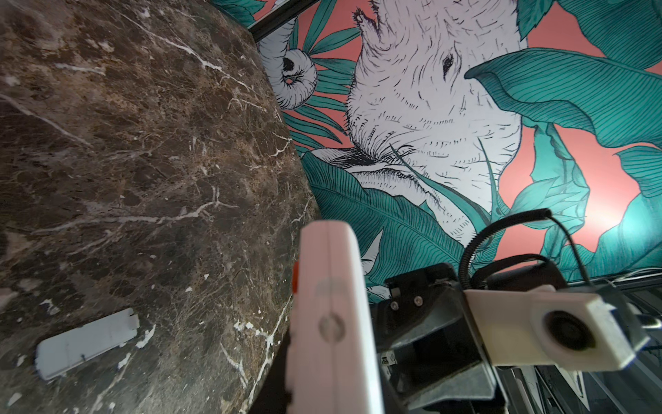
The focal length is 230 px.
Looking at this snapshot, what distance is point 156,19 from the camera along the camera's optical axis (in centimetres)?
35.0

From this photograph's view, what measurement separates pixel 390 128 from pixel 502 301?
606 millimetres

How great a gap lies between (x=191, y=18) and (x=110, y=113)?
289 mm

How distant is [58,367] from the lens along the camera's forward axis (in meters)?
0.166

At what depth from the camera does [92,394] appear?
0.179m

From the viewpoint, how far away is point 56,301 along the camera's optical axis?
176 mm

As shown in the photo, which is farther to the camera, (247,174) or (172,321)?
(247,174)

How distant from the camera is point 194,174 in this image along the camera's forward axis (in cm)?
33.1

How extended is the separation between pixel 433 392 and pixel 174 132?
1.244ft

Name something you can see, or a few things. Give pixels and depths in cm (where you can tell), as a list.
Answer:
- small white cover [85, 344]: 18.2 cm
- remote [333, 323]

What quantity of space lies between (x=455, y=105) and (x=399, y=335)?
2.222ft

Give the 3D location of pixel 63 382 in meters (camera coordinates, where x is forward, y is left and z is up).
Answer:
(0.168, 0.188, -0.124)

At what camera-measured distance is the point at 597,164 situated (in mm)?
596

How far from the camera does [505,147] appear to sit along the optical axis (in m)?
0.638

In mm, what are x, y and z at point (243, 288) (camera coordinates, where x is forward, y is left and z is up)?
(354, 122, -126)

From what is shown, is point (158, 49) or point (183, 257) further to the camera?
point (158, 49)

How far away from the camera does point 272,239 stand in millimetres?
457

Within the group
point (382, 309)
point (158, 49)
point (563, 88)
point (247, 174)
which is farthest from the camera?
point (563, 88)
